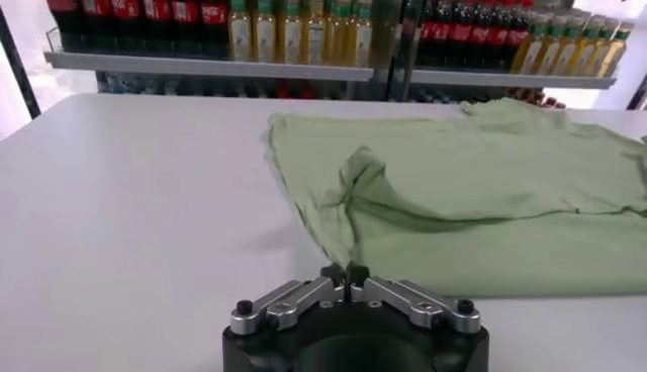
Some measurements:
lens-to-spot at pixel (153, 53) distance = 90.4 centimetres
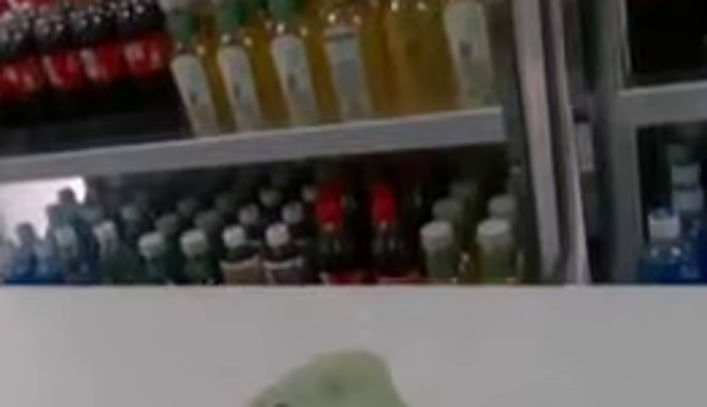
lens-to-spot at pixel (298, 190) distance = 133.5 centimetres
